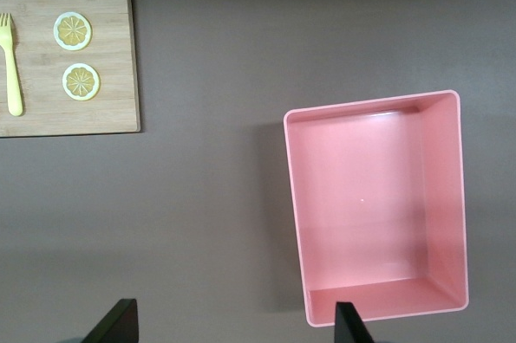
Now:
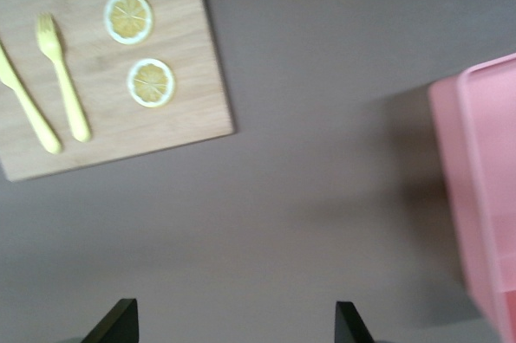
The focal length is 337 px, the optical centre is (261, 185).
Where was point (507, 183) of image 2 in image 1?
[336, 204]
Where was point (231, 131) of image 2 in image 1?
[137, 129]
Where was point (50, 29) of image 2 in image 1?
[7, 25]
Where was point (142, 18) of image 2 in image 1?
[83, 33]
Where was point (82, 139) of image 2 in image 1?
[15, 114]
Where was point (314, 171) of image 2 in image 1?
[197, 171]
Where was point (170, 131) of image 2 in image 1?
[89, 121]
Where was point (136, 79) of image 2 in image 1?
[69, 76]
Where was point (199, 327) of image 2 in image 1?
[85, 290]
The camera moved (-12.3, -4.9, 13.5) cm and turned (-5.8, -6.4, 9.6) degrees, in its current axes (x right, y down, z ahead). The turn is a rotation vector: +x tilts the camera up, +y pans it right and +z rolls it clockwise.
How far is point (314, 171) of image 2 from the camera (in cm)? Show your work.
Match in image 1: (197, 171)
Lens distortion: small
Without the rotation = (197, 171) rotated by (5.8, 6.4, -9.6) degrees = (231, 145)
Disparity in x = 231 - 314 = -83 px
Pixels from centre = 231 - 261 = -30 px
Depth = (focal length * move right - pixels from centre * move ahead) / disparity = (337 * (-12.3) - (-30) * 13.5) / (-83) = (-4145.1 - (-405)) / (-83) = -3740.1 / (-83) = 45.1 cm
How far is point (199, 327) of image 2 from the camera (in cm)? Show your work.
Match in image 1: (85, 290)
Lens distortion: small
Without the rotation = (85, 290) rotated by (5.8, 6.4, -9.6) degrees = (150, 272)
Disparity in y = 272 - 327 = -55 px
Pixels from centre = 272 - 185 = 87 px
Depth = (focal length * move down - pixels from centre * move ahead) / disparity = (337 * (-4.9) - 87 * 13.5) / (-55) = (-1651.3 - 1174.5) / (-55) = -2825.8 / (-55) = 51.4 cm
